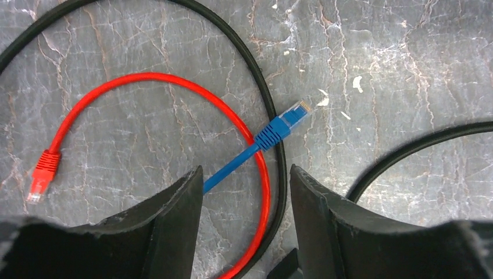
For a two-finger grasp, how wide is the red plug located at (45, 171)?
In reality, the red plug located at (45, 171) is 1.4 cm wide.
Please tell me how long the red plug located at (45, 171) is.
Measured along its longest side, the red plug located at (45, 171) is about 4.3 cm.
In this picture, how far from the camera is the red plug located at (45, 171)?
The camera sees the red plug located at (45, 171) at a depth of 19.1 cm.
